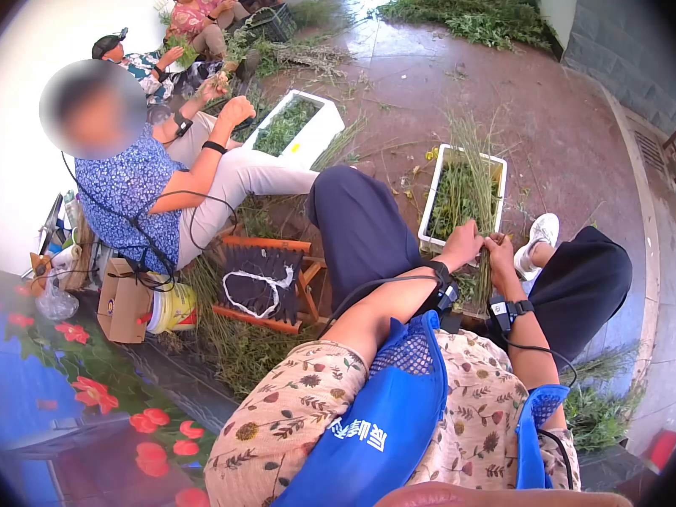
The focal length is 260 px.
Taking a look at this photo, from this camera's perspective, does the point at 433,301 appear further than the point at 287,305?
No

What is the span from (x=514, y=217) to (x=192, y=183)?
40.61 inches

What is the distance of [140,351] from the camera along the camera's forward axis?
784 mm

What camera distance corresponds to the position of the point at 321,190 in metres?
0.453

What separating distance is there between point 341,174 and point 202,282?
2.780 ft

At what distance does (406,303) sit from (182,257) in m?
0.670

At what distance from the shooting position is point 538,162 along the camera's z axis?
761 mm

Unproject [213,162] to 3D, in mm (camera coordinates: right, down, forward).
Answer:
(-334, -246, 612)

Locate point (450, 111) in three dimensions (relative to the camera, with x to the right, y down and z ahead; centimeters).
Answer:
(42.2, -52.1, 78.6)

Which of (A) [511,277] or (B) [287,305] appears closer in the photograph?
(A) [511,277]

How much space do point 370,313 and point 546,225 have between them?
738 mm

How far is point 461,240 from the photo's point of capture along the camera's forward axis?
49.5 cm

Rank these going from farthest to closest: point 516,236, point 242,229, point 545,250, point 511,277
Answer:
point 242,229 > point 516,236 > point 545,250 > point 511,277

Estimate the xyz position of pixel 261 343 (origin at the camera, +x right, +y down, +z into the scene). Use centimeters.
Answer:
(-29.0, 34.4, 90.9)

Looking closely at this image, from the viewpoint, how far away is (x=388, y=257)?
0.457m

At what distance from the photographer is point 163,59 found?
30.70 inches

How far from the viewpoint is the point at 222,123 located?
0.605 meters

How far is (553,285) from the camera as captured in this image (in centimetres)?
42.8

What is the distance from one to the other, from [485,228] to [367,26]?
1.485m

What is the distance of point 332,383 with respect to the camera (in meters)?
0.220

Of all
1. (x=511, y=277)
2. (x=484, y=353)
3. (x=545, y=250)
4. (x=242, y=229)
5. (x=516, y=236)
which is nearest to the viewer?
(x=484, y=353)

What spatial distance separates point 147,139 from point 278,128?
1.711 ft

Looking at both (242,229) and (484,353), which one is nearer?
(484,353)
